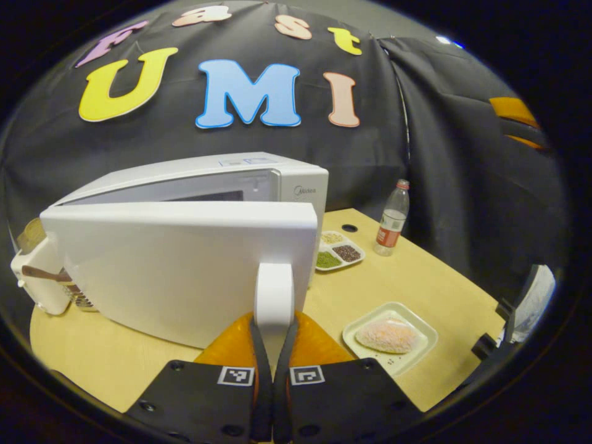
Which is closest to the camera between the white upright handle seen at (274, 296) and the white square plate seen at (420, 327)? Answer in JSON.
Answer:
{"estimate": "white upright handle"}
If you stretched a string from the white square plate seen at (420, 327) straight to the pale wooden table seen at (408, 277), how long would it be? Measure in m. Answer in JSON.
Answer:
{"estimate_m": 0.165}
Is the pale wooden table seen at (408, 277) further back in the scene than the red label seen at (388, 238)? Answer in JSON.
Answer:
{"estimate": false}
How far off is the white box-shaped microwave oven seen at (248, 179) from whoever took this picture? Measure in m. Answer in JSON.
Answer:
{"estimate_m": 0.243}
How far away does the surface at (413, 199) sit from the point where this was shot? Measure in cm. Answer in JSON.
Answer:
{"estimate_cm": 82.5}
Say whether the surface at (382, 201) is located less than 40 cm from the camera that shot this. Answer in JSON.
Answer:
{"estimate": false}
